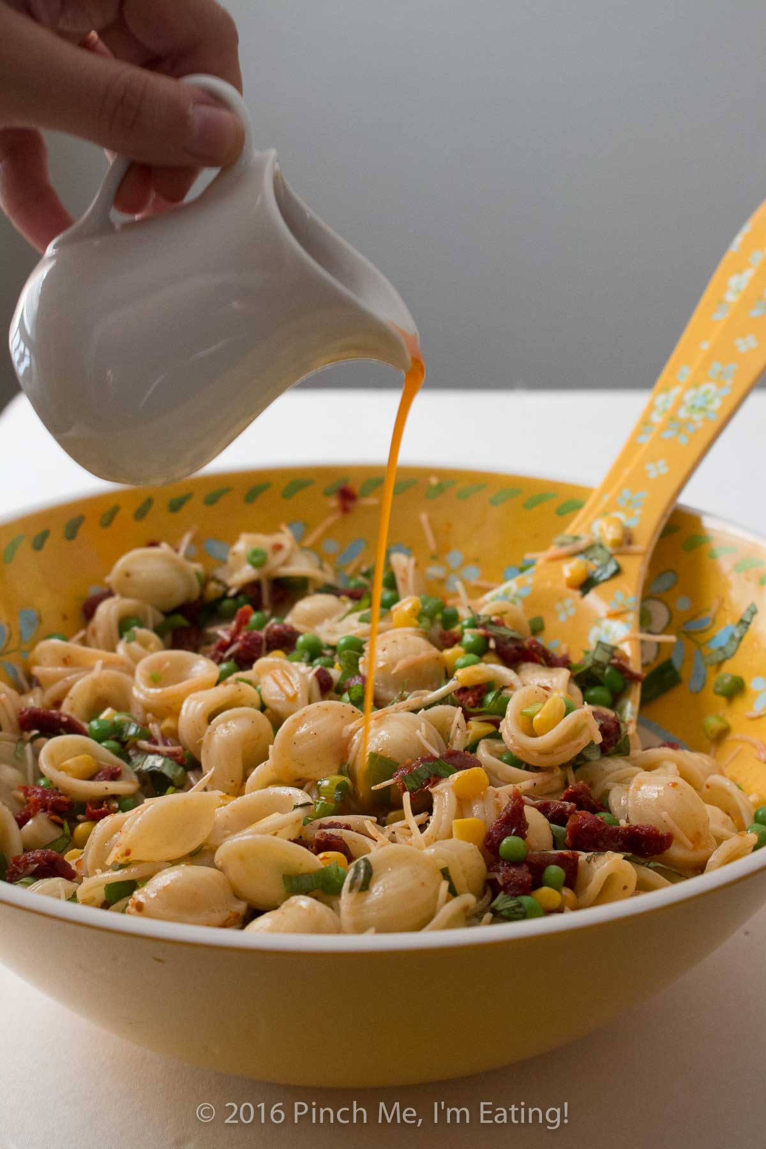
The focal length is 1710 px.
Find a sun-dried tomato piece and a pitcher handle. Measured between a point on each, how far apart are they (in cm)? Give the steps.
Sun-dried tomato piece: pixel (615, 837), depth ≈ 52.5 cm
Pitcher handle: pixel (122, 165), depth ≈ 46.9 cm
Gap across the image ≈ 24.0 cm
Depth gap = 52.5 − 46.9 = 5.6 cm
Distance = √(gap across the image² + depth gap²) = √(24.0² + 5.6²) = 24.6 cm
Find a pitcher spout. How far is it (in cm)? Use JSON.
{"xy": [349, 290], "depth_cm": 46.9}
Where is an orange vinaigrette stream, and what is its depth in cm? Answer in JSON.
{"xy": [383, 524], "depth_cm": 55.6}
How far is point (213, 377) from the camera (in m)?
0.462
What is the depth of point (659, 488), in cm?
68.4
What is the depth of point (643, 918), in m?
0.424
